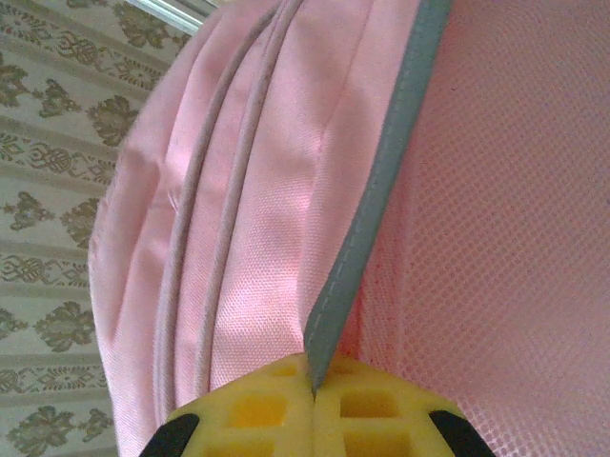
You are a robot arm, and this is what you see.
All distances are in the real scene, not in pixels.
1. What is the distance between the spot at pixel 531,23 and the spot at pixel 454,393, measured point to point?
My estimate is 10.5 cm.
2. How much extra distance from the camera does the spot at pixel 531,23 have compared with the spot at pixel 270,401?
About 3.5 cm further away.
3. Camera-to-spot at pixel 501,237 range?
9.9 cm, roughly.
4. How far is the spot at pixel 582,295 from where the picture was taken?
The depth is 9.6 cm.
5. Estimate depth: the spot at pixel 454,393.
Approximately 9.3 cm.
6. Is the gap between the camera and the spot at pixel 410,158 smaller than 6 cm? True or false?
False.
